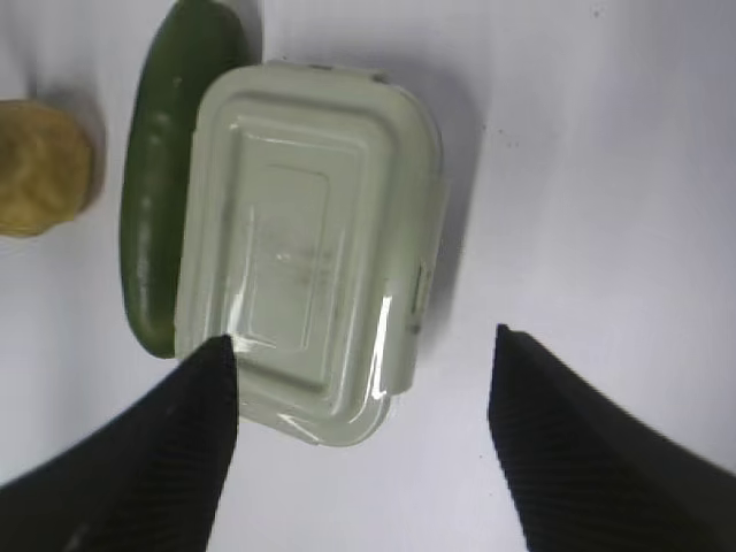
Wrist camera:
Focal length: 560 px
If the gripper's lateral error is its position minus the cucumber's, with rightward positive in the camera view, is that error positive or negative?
Positive.
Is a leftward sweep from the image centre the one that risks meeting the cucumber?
Yes.
